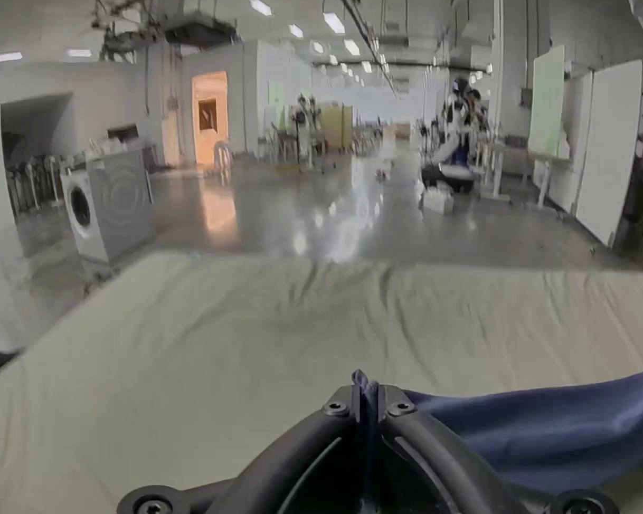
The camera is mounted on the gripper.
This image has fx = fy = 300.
(1) What distance separates the point at (337, 348) from the camera?
Solution: 2 feet.
(2) Which is closer: the point at (567, 260), the point at (211, 38)?
Solution: The point at (567, 260).
(3) Depth of the point at (148, 72) from the viewer?
Solution: 19 feet.
(4) Between the point at (280, 203) and the point at (536, 350), which is at greater depth?
Solution: The point at (280, 203).
